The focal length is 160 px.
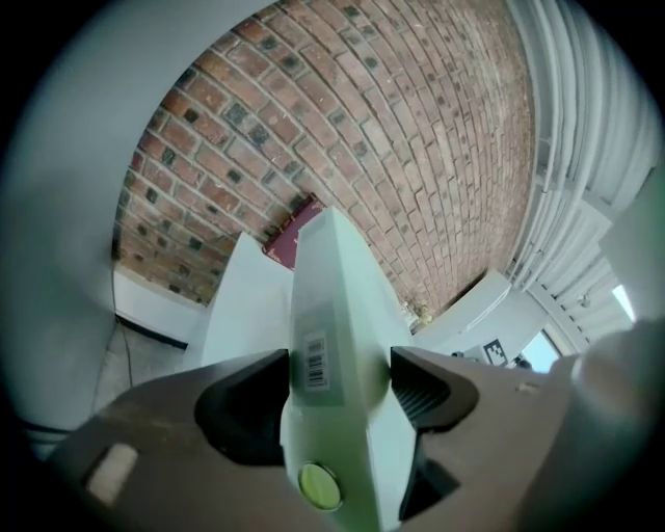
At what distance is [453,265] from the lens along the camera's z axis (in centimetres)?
95.2

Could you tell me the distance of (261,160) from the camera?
317mm

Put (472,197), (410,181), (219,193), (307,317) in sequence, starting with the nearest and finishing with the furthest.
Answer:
(307,317) < (219,193) < (410,181) < (472,197)

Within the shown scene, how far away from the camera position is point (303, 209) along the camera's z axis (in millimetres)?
391

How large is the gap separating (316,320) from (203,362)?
177 mm

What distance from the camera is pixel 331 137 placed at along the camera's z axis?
330 mm

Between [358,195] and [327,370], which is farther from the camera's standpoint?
[358,195]

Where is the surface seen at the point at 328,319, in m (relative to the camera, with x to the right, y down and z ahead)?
(-0.005, 0.034, 0.104)

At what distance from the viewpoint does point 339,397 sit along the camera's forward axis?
7.6cm

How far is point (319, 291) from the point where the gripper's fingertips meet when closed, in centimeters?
4.3

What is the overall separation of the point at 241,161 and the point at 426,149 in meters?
0.56

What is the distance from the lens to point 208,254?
1.342 feet

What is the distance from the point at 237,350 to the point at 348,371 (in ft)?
0.67

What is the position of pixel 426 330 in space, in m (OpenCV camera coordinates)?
(0.915, 0.628, 1.403)

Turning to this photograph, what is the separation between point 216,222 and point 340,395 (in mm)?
491

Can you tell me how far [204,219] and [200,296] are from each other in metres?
0.32

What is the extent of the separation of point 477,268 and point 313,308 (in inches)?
67.53

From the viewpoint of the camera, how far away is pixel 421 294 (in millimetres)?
1045

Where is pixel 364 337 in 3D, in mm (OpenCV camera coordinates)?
(18, 45, 98)

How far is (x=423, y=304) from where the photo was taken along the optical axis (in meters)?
0.95

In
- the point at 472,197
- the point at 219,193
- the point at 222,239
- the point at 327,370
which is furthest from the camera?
the point at 472,197

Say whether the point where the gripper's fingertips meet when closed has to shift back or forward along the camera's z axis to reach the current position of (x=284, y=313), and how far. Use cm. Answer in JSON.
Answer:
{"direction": "forward", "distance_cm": 24.1}

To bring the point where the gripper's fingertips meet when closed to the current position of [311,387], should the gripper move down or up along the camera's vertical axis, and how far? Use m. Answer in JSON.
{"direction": "down", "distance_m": 0.024}

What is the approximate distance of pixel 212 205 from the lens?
1.103ft

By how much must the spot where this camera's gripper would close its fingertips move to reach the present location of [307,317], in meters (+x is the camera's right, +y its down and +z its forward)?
(-0.030, -0.018, 0.002)

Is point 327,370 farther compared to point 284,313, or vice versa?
point 284,313

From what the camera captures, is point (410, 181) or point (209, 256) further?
point (410, 181)
